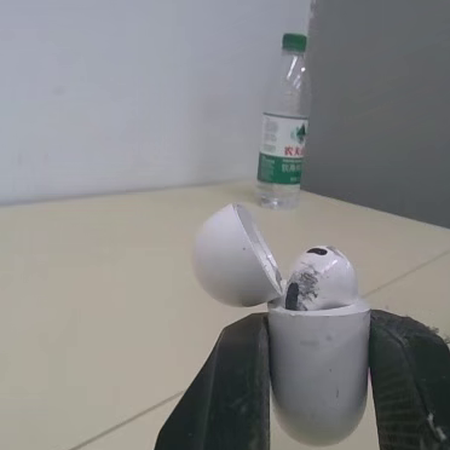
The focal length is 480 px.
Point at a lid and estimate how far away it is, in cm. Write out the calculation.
Location: (236, 270)
Edge pixels: (210, 217), (254, 305)
Apparent span = sqrt((254 - 210)^2 + (305 - 217)^2) = 98 px
Actual span ≈ 1.9 cm
Depth = focal length * actual span / apparent span = 480 * 1.9 / 98 = 9.3 cm
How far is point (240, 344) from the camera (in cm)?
8.0
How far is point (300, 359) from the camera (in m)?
0.087
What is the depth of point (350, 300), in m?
0.090
